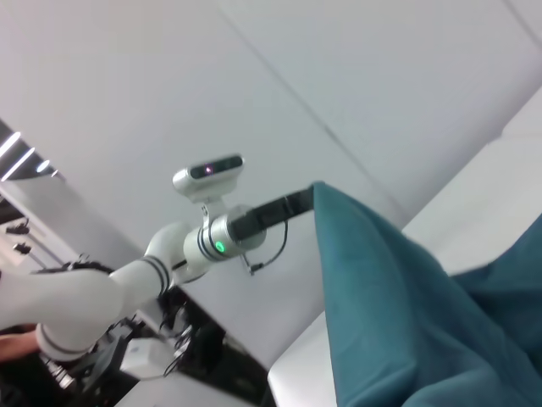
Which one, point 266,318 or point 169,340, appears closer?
point 266,318

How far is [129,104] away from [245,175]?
0.22 metres

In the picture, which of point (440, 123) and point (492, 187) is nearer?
point (492, 187)

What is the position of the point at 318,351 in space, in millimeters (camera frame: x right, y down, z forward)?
(68, 232, 820)

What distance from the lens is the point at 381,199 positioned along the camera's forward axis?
0.96 meters

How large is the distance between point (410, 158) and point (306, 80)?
0.24 m

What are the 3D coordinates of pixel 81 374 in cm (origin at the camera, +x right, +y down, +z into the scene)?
(-79.2, 68.8, 211.3)

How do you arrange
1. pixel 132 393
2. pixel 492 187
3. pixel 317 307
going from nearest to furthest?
pixel 492 187 → pixel 317 307 → pixel 132 393

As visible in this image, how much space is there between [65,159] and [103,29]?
216 millimetres

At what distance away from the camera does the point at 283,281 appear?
0.91m

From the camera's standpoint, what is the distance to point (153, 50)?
2.752 feet

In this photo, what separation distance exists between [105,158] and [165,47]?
206mm

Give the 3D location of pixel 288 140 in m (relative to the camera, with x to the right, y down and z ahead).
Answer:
(0.022, -0.116, 0.909)

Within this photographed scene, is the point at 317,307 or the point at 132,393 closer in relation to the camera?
the point at 317,307

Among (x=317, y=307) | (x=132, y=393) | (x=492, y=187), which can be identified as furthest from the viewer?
(x=132, y=393)

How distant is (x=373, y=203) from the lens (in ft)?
3.16

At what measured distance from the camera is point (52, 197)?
335.3 centimetres

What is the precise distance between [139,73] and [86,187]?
205mm

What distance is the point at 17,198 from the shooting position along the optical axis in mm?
3299

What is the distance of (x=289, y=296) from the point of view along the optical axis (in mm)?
913

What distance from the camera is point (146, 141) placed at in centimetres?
85.4

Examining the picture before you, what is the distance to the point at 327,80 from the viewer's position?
0.91 metres

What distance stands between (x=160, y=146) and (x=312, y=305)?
0.39 m
